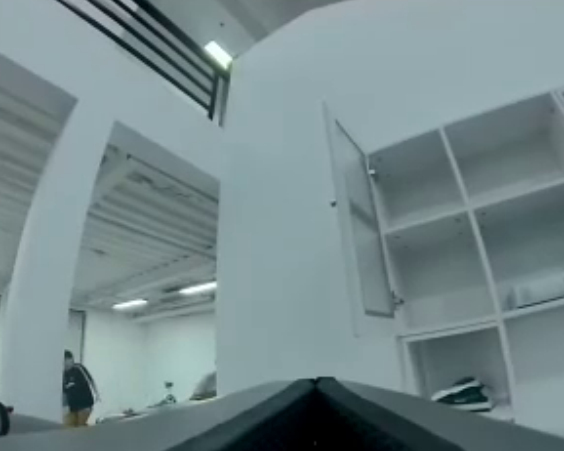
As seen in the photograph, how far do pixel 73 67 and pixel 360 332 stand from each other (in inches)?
67.04

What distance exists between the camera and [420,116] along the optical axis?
4.030ft

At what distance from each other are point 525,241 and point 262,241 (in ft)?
3.892

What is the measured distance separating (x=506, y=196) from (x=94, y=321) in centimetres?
724.6

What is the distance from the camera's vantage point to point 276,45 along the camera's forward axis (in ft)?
7.131

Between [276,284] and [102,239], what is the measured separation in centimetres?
263.7

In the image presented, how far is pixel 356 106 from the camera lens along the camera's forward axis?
1474mm

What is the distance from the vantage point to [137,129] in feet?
4.894

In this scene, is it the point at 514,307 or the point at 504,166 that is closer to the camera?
the point at 514,307

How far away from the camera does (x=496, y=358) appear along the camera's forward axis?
2.483 feet

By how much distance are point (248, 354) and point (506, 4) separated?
228.2 centimetres

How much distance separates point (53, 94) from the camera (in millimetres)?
1195

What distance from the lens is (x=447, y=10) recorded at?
132.5cm

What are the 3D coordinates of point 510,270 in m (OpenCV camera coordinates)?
(0.769, 0.148, 0.821)

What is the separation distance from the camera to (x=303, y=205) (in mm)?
1457

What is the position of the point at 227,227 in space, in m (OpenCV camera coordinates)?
(-0.325, 0.011, 1.751)

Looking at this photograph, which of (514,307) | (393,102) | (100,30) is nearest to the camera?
(514,307)

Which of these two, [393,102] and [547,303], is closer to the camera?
[547,303]

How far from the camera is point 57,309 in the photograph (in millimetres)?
972

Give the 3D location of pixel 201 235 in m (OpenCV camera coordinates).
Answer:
(-0.863, 0.102, 3.157)

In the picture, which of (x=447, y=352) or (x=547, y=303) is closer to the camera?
(x=547, y=303)

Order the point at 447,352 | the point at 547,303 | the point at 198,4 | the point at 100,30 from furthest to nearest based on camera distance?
the point at 198,4
the point at 100,30
the point at 447,352
the point at 547,303

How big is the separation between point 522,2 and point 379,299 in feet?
5.760
